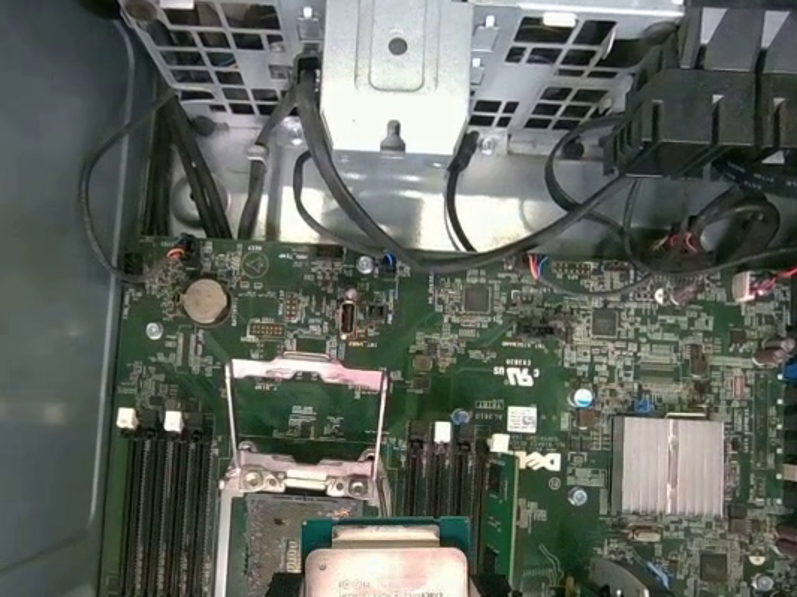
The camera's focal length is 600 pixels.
Operator: Width of the silver finned heatsink at (670, 460) please.
(A) 9.4 centimeters
(B) 4.7 centimeters
Robot: (B) 4.7 centimeters
Operator: Estimate depth: the silver finned heatsink at (670, 460).
(A) 7.0 centimeters
(B) 25.4 centimeters
(C) 13.3 centimeters
(D) 48.5 centimeters
Robot: (B) 25.4 centimeters
